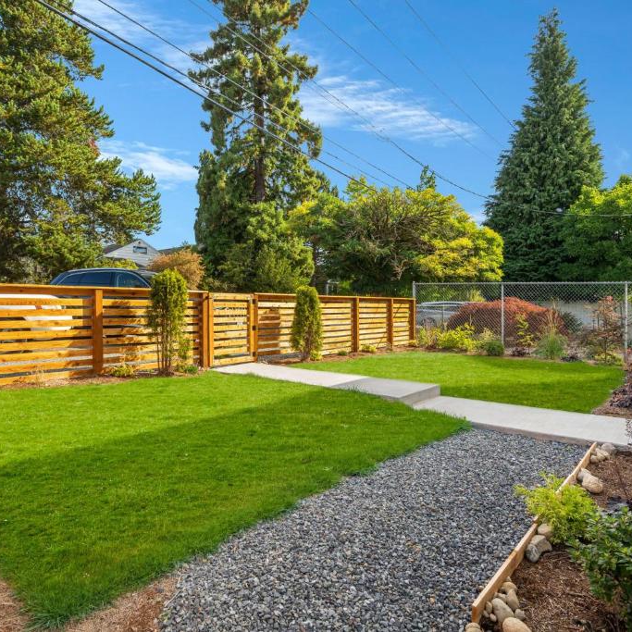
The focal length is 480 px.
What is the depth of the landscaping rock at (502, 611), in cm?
192.7
